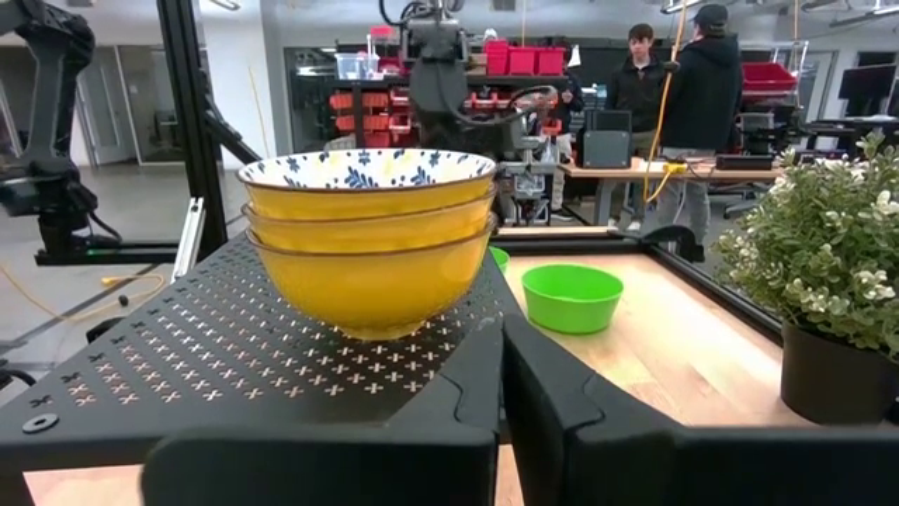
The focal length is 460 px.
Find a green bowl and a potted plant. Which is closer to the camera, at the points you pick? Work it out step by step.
Green bowl: pixel (576, 302), depth: about 51.4 cm
Potted plant: pixel (809, 252), depth: about 32.5 cm
Depths: 32.5 < 51.4
Closer to the camera: potted plant
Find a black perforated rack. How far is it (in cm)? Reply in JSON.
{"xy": [217, 359], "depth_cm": 21.4}
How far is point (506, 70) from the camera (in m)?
2.872
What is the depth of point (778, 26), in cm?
456.3
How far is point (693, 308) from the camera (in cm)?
60.5
